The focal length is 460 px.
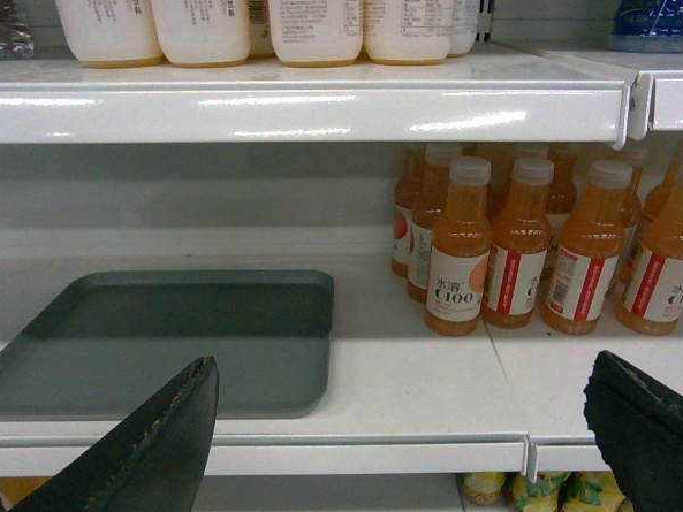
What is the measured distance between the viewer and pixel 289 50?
30.7cm

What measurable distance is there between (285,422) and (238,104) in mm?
279

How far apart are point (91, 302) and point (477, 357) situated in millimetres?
483

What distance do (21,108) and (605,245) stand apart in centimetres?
49.5

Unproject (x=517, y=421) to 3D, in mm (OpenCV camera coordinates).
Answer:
(160, 150, 410)

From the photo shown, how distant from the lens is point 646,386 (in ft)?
0.28

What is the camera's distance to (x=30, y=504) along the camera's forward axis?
0.06m

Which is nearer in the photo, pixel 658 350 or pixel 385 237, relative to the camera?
pixel 658 350

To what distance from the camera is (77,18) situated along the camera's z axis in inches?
12.37

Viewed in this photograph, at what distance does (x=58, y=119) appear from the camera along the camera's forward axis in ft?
0.85

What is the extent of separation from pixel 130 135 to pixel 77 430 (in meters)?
0.30

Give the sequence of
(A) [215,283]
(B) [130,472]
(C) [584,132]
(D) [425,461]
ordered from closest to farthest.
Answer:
1. (B) [130,472]
2. (C) [584,132]
3. (D) [425,461]
4. (A) [215,283]

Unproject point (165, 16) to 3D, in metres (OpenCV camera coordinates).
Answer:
(-0.115, -0.157, 0.308)

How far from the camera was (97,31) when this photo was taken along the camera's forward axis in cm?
31.6

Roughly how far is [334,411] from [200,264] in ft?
1.17

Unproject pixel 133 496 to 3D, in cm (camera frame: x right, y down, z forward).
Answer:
(-3.1, 3.6, 6.9)

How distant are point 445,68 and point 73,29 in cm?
25.3

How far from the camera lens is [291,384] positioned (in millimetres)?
447

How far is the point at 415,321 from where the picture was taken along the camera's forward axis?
550 mm

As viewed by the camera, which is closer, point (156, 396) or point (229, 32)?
point (156, 396)

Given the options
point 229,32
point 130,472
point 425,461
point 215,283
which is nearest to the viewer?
point 130,472

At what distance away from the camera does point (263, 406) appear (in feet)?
1.37
